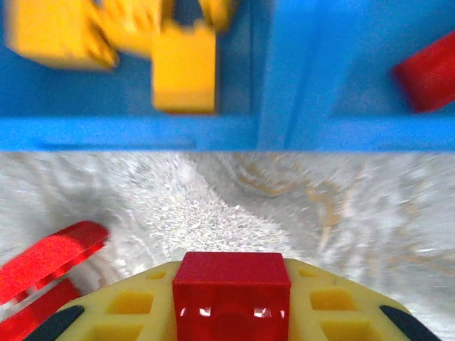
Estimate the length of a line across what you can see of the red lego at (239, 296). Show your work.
Actual size ≈ 2.9 cm
Edge pixels: (173, 296), (288, 296)
Size in pixels = 288 − 173 = 115 px
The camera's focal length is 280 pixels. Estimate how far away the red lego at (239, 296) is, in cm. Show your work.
Distance from the camera = focal length × actual size ÷ size in pixels = 280 × 2.9 ÷ 115 = 7.1 cm
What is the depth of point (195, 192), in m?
0.180
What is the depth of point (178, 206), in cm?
18.1
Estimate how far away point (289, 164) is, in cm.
17.5
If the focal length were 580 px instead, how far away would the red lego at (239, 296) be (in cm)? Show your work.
Distance from the camera = focal length × actual size ÷ size in pixels = 580 × 2.9 ÷ 115 = 14.6 cm
